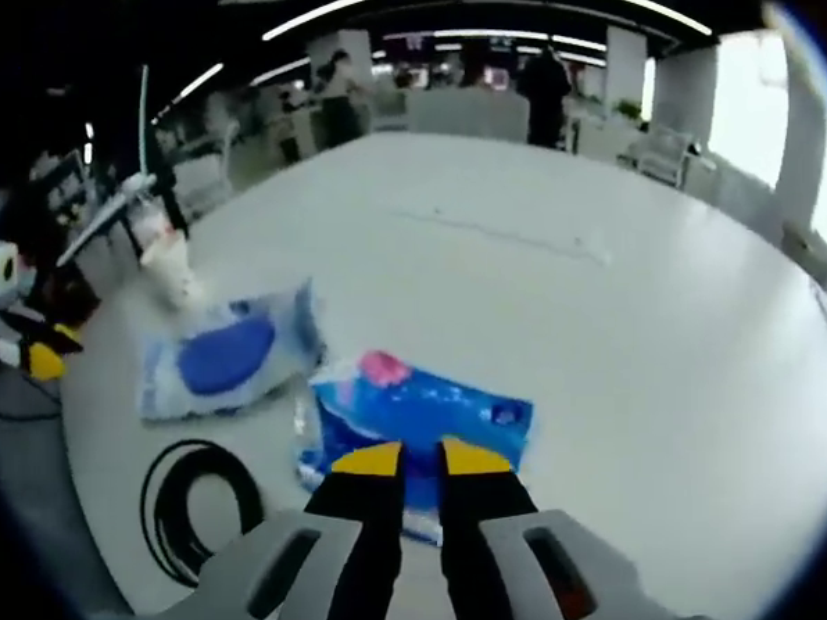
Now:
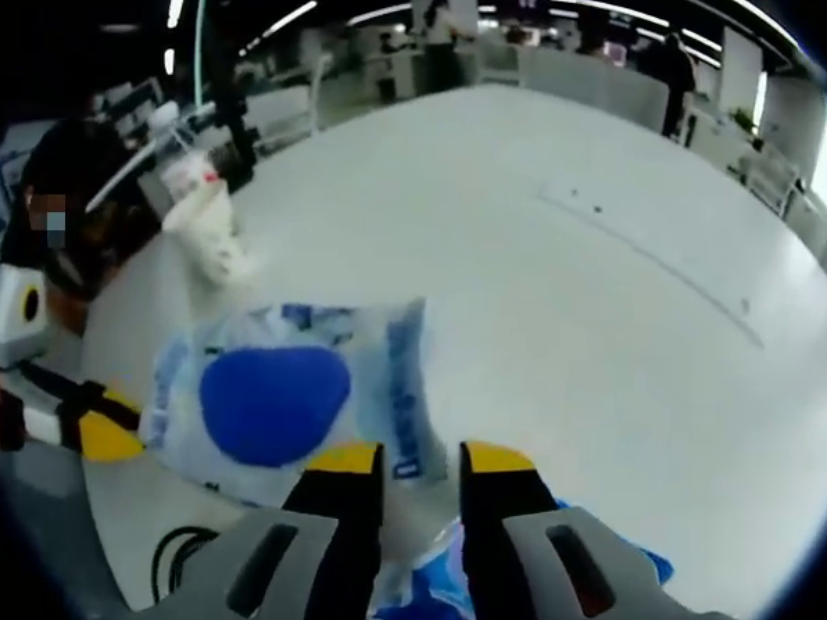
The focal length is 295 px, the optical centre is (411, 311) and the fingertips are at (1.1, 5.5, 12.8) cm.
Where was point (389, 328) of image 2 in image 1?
[296, 295]
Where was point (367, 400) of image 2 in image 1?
[286, 336]
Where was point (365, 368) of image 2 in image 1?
[283, 319]
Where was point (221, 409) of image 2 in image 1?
[194, 369]
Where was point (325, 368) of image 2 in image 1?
[259, 327]
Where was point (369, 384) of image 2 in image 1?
[286, 327]
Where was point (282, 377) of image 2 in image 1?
[232, 342]
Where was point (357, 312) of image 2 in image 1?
[276, 295]
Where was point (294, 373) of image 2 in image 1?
[239, 337]
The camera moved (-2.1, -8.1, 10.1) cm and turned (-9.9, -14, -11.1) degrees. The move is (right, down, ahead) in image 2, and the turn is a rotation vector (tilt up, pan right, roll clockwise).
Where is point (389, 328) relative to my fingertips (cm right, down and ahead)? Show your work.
In image 1: (296, 295)
Lens distortion: small
Without the rotation = (296, 295) rotated by (9.9, 14, 11.1) degrees = (381, 231)
Parallax in y = 231 − 328 = -97 px
Pixels from centre = 231 − 311 = -80 px
Depth = (focal length × move down − pixels from centre × move ahead) / parallax = (295 × (-8.1) − (-80) × 10.1) / (-97) = (-2389.5 − (-808)) / (-97) = -1581.5 / (-97) = 16.3 cm
Right of the camera = (x − centre x) × depth / focal length = (389 − 411) × 16.3 / 295 = -1.2 cm
Down from the camera = (y − centre y) × depth / focal length = (328 − 311) × 16.3 / 295 = 0.9 cm
Offset = (right, down, depth) − fingertips = (-1.2, 0.9, 16.3) − (1.1, 5.5, 12.8) = (-2.3, -4.6, 3.5) cm
Would the fingertips close on that exact spot? no
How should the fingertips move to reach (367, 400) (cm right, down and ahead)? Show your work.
In image 1: (286, 336)
Lens distortion: small
Without the rotation = (286, 336) rotated by (9.9, 14, 11.1) degrees = (366, 269)
Parallax in y = 269 − 400 = -131 px
Pixels from centre = 269 − 311 = -42 px
Depth = (focal length × move down − pixels from centre × move ahead) / parallax = (295 × (-8.1) − (-42) × 10.1) / (-131) = (-2389.5 − (-424.2)) / (-131) = -1965.3 / (-131) = 15.0 cm
Right of the camera ≈ -2.3 cm
Down from the camera ≈ 4.7 cm
Offset = (right, down, depth) − fingertips = (-2.3, 4.7, 15.0) − (1.1, 5.5, 12.8) = (-3.4, -0.8, 2.2) cm
Would the fingertips close on that exact spot? no
